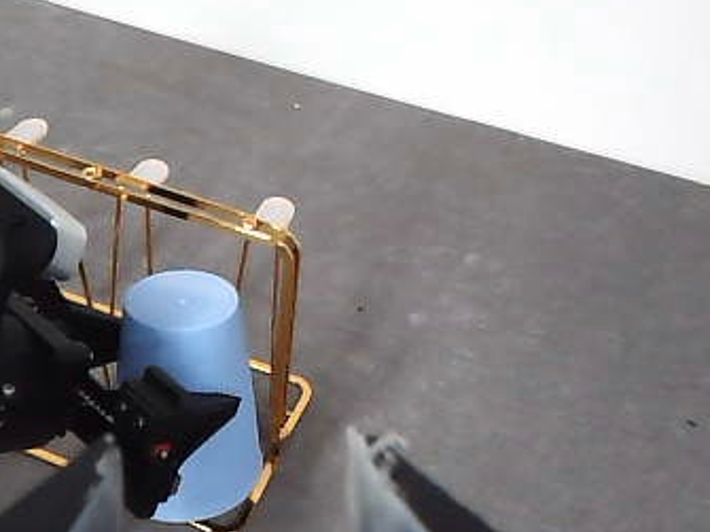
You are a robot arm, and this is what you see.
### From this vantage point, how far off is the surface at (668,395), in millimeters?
648 mm

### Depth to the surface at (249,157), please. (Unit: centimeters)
78.9 cm

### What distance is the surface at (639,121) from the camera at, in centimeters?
83.2 cm

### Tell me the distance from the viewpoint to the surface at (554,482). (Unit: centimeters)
58.2 cm

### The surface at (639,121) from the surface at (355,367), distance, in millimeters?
362 mm

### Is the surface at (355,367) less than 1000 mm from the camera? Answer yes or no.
yes

